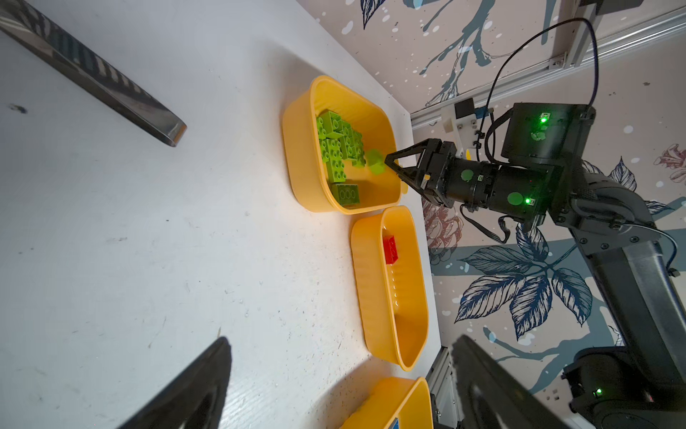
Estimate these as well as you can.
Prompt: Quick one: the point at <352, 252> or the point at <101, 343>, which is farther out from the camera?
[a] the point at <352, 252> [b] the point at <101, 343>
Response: [a]

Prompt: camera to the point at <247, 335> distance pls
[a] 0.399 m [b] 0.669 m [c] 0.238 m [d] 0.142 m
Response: [c]

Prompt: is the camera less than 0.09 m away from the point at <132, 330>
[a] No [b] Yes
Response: [a]

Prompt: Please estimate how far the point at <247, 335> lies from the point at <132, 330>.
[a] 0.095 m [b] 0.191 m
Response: [a]

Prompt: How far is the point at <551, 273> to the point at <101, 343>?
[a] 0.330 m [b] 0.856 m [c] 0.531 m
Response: [b]

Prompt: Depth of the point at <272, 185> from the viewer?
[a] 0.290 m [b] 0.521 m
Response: [a]

